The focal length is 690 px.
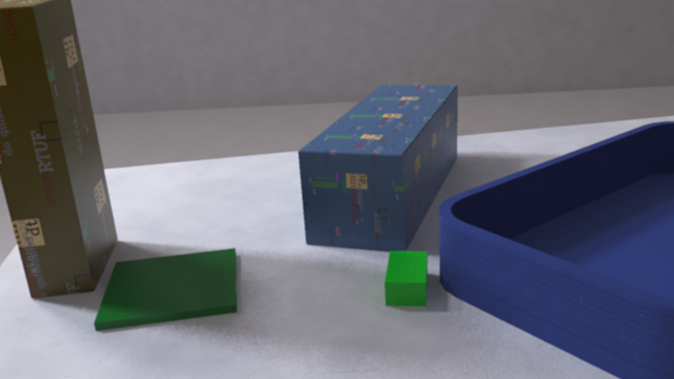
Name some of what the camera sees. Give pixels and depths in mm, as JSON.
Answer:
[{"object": "box", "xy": [379, 168], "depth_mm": 453}, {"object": "block", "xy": [406, 279], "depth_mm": 402}, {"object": "tray", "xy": [631, 232], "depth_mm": 471}, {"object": "tile", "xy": [169, 289], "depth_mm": 431}]

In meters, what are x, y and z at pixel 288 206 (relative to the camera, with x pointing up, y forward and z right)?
(-0.014, 0.566, -0.040)

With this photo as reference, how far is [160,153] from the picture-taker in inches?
113.77

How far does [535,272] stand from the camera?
13.87 inches

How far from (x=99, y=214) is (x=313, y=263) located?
15.2cm

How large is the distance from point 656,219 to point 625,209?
0.026 meters

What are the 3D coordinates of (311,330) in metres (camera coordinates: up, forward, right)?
(-0.079, 0.385, -0.014)

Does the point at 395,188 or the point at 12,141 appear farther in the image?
the point at 395,188

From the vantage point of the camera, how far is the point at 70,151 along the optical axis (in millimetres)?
425

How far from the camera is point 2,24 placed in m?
0.385

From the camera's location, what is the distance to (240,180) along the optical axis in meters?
0.634

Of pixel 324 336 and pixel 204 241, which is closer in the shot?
pixel 324 336

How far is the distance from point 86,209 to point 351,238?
0.576 ft

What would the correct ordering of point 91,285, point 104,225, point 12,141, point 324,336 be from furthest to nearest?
point 104,225, point 91,285, point 12,141, point 324,336

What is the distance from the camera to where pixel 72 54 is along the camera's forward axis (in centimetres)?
45.1

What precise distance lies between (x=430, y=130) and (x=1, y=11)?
296mm

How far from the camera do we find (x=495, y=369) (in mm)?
339

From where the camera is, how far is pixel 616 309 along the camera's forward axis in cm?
31.7
